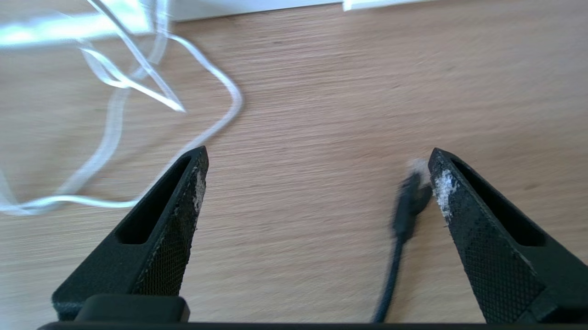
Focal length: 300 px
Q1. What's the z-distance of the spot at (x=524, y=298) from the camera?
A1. 2.6 inches

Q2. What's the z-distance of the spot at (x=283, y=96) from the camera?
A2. 7.6 inches

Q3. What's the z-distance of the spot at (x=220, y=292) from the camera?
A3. 6.4 inches

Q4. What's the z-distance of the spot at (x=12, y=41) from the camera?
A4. 8.9 inches

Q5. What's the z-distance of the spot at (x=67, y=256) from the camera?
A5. 6.9 inches

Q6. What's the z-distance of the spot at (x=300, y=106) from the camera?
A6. 7.5 inches

